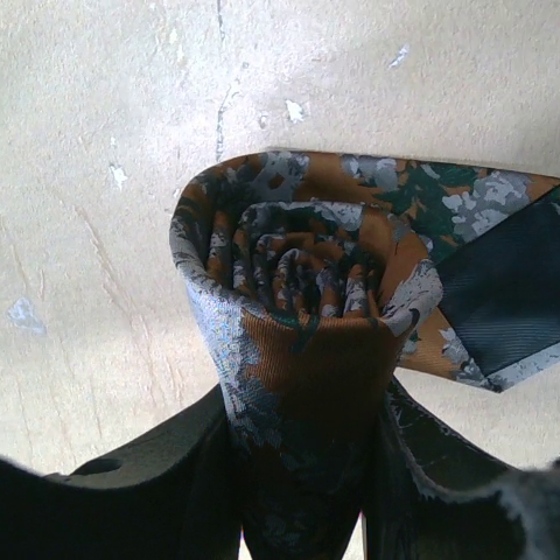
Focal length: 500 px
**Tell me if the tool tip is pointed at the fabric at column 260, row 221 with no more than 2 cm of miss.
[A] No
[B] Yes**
[A] No

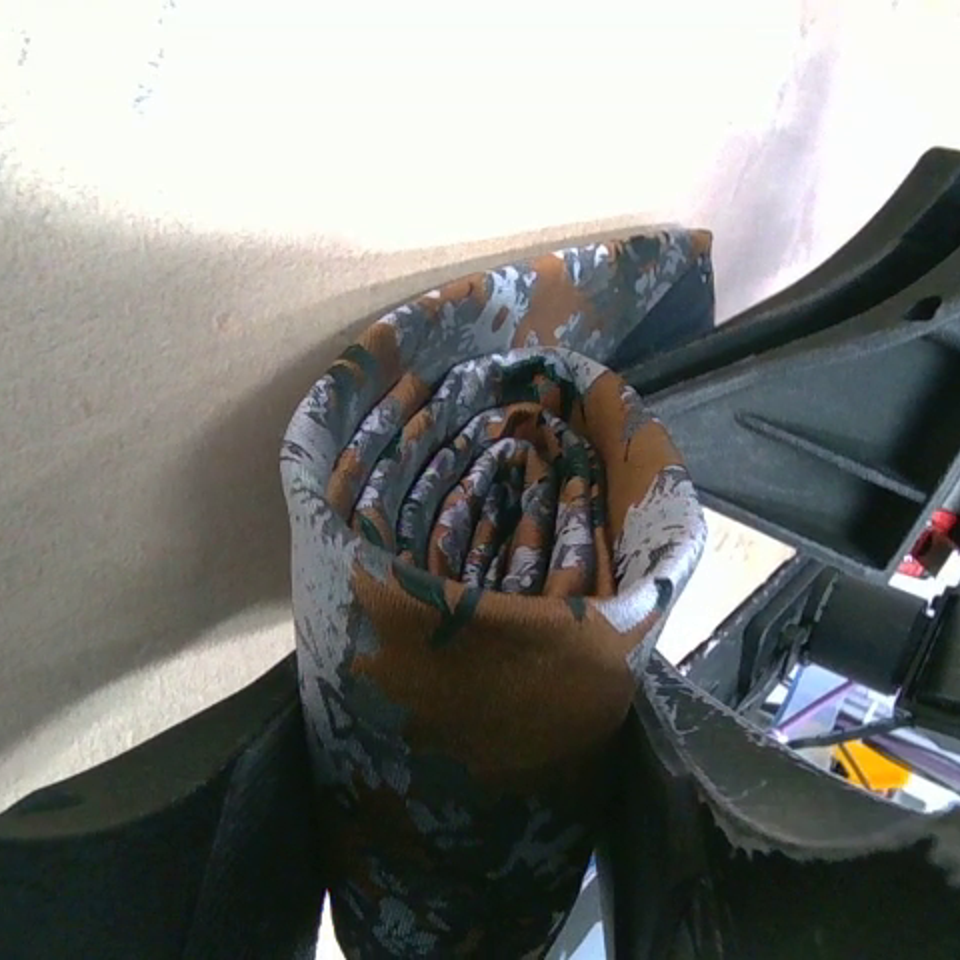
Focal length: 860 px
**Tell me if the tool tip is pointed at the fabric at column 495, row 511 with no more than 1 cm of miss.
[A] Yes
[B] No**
[B] No

